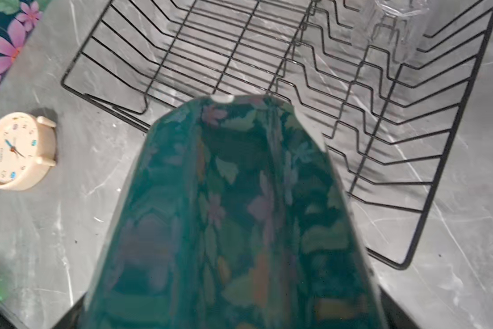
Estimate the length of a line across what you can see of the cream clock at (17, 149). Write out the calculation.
Physical size ≈ 13.1 cm
Edge pixels: (17, 112), (17, 190)
Size in the image = 190 − 112 = 78 px
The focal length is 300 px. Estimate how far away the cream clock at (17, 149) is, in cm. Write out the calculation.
Distance from the camera = focal length × physical size ÷ size in the image = 300 × 13.1 ÷ 78 = 50.4 cm
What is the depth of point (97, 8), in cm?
60.8
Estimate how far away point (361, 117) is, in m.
0.406
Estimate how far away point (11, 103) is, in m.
0.592
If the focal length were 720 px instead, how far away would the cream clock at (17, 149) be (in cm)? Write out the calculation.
Distance from the camera = focal length × physical size ÷ size in the image = 720 × 13.1 ÷ 78 = 120.9 cm
